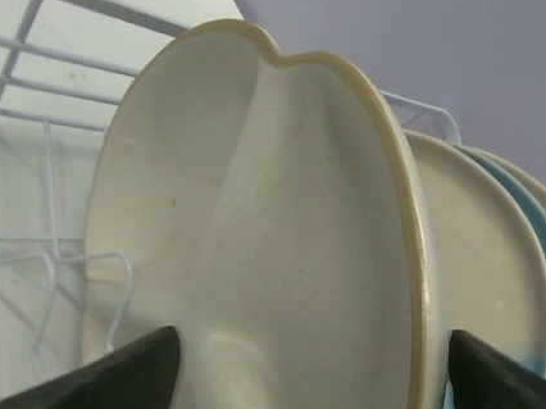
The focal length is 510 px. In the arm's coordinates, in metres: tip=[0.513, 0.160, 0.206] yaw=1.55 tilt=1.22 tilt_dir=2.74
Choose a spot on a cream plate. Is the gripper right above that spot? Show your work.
Cream plate: at (258, 192)
Going straight down, the gripper lands at: (84, 351)
Error right in the picture ≈ -0.015 m (measured parallel to the ground, though from here the point appears right of the landing spot)
Error up in the picture ≈ 0.044 m
Picture right, in the arm's axes = (cos(yaw), sin(yaw)) = (cos(1.55), sin(1.55)) = (0.021, 1.000)
Picture up, in the arm's axes = (-sin(yaw), cos(yaw)) = (-1.000, 0.021)
Move = error right × picture right + error up × picture up = -0.015 × (0.021, 1.000) + 0.044 × (-1.000, 0.021) = (-0.044, -0.014) m
New position = tip + move = (0.513, 0.160) + (-0.044, -0.014) = (0.469, 0.146) m
Distance to move = √((-0.044)² + (-0.014)²) = 0.046 m
Lined up (within 0.02 m)? 0.046 ≥ 0.02, so no
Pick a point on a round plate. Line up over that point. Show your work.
Round plate: at (494, 276)
Going straight down, the gripper lands at: (84, 351)
Error right in the picture ≈ 0.115 m
Error up in the picture ≈ 0.033 m
Picture right, in the arm's axes = (cos(yaw), sin(yaw)) = (cos(1.55), sin(1.55)) = (0.021, 1.000)
Picture up, in the arm's axes = (-sin(yaw), cos(yaw)) = (-1.000, 0.021)
Move = error right × picture right + error up × picture up = 0.115 × (0.021, 1.000) + 0.033 × (-1.000, 0.021) = (-0.031, 0.116) m
New position = tip + move = (0.513, 0.160) + (-0.031, 0.116) = (0.482, 0.276) m
Distance to move = √((-0.031)² + 0.116²) = 0.120 m
Lined up to begin with (within 0.02 m)? 0.120 ≥ 0.02, so no
